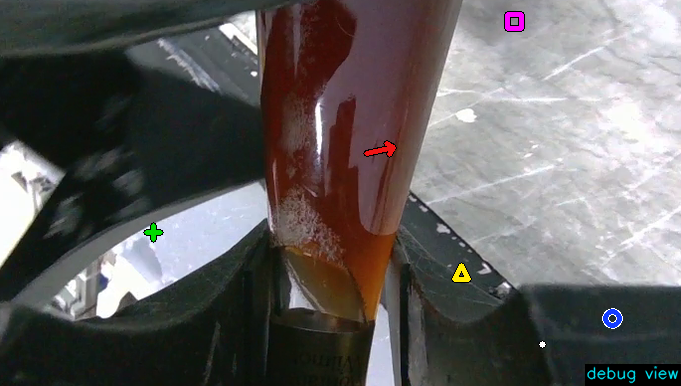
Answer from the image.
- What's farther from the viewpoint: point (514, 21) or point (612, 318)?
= point (514, 21)
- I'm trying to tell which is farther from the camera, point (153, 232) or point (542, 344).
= point (153, 232)
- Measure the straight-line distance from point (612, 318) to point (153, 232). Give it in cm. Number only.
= 62.9
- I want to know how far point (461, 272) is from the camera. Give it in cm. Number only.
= 32.0
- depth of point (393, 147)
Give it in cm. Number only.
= 11.4
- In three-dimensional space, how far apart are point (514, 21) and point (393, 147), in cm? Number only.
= 15.3
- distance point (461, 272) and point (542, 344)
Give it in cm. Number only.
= 29.1
